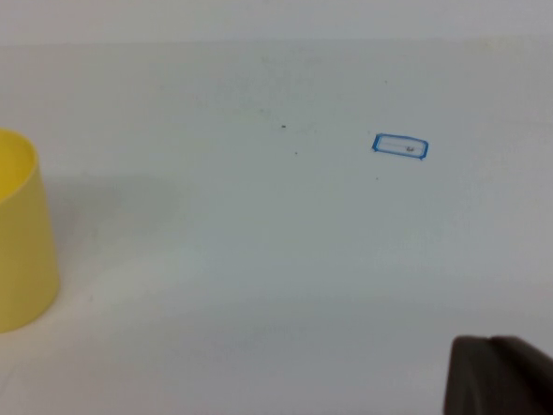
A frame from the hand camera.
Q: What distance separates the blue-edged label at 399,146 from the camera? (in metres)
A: Roughly 0.40 m.
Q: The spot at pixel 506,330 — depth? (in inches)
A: Roughly 11 in.
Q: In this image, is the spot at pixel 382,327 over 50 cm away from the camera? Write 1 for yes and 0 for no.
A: 0
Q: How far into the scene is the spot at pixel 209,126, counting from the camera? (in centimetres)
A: Roughly 42 cm.
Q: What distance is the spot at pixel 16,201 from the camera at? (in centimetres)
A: Roughly 24 cm.
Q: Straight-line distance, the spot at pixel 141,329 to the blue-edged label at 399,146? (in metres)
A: Roughly 0.22 m.
